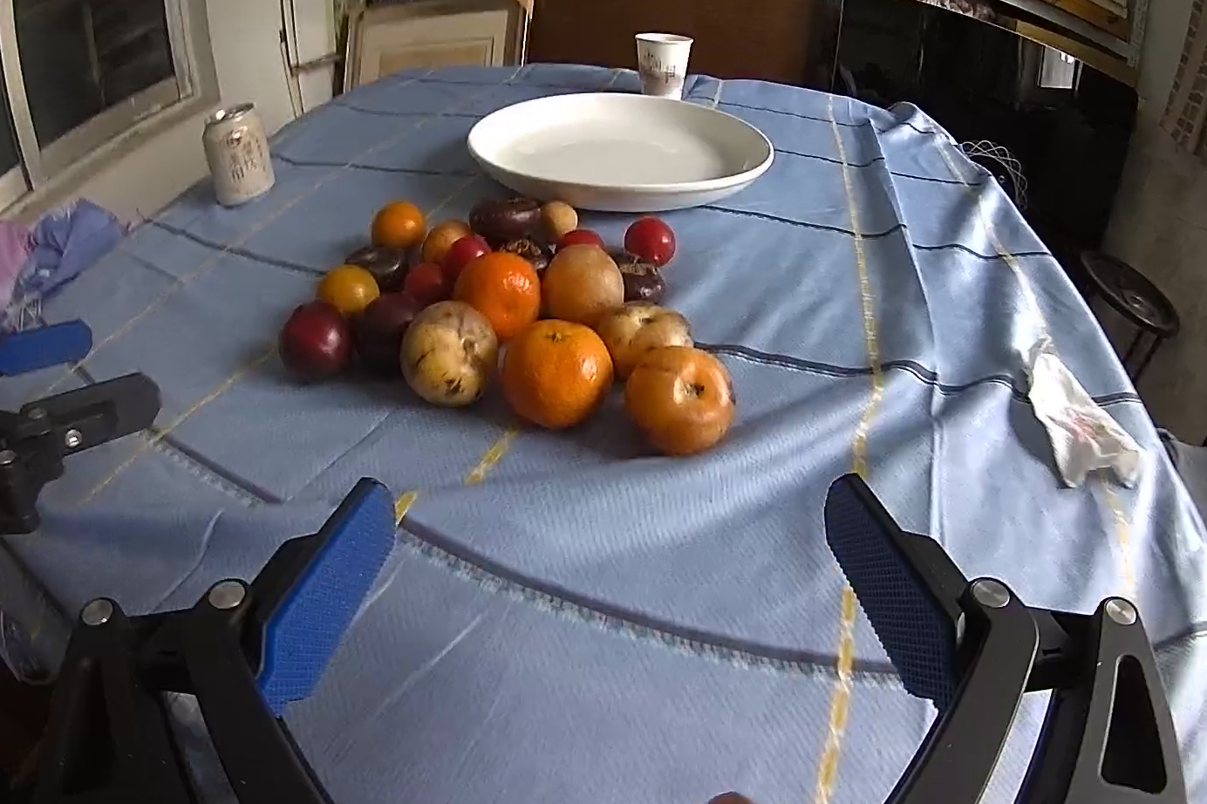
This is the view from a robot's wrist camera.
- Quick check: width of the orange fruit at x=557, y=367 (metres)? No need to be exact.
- 0.05 m
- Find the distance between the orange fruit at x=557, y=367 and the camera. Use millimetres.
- 213 mm
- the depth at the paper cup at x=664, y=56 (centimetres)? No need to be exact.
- 61 cm
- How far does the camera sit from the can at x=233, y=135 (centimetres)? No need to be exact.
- 38 cm
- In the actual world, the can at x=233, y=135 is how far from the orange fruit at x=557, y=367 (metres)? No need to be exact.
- 0.42 m
